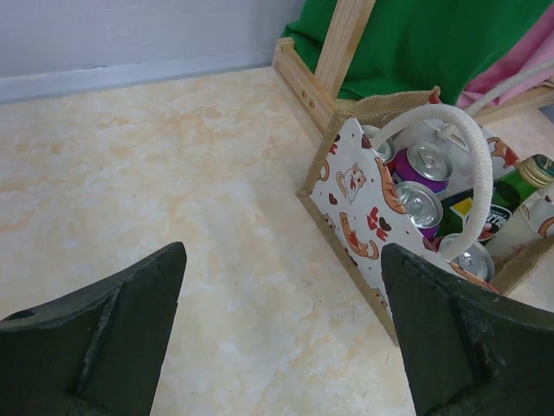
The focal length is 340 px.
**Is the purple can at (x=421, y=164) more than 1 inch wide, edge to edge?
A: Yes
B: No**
A

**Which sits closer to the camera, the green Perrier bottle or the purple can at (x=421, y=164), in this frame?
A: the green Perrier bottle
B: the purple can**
A

